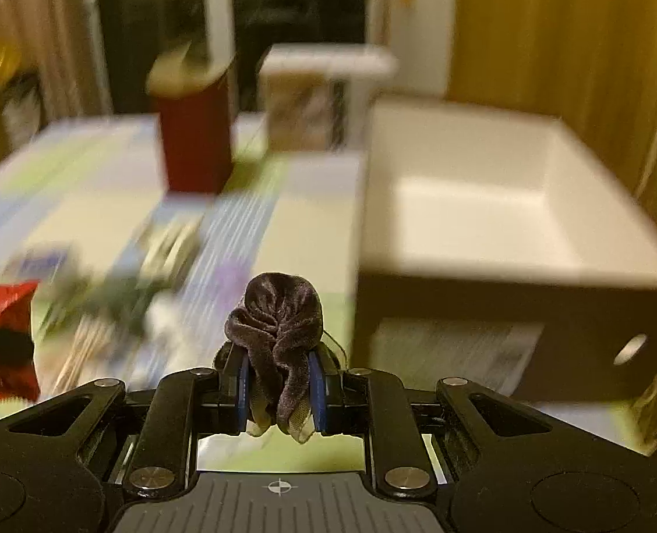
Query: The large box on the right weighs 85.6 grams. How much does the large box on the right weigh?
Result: 85.6 grams
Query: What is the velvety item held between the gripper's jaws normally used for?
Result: Tying up hair
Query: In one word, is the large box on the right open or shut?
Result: Open
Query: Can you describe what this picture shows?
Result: A black gripper holds a dark velvet scrunchie above a table with a checked cloth, with a large box, a red carton and other blurry items behind it.
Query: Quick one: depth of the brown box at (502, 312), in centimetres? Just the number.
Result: 23.3
